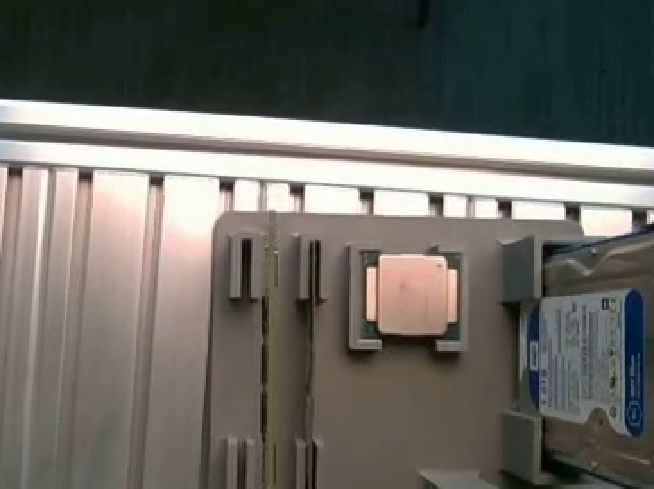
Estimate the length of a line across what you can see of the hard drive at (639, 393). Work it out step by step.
Real span ≈ 10.2 cm
Edges: (634, 487), (650, 228)
Span in the image = √((650 - 634)² + (487 - 228)²) = 259 px
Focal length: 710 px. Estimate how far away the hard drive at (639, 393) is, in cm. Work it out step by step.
Depth = focal length × real span / span in the image = 710 × 10.2 / 259 = 28.0 cm
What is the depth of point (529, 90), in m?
1.288
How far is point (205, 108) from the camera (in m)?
1.253
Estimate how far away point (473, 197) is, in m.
0.404
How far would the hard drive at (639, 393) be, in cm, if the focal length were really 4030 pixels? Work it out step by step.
Depth = focal length × real span / span in the image = 4030 × 10.2 / 259 = 158.7 cm
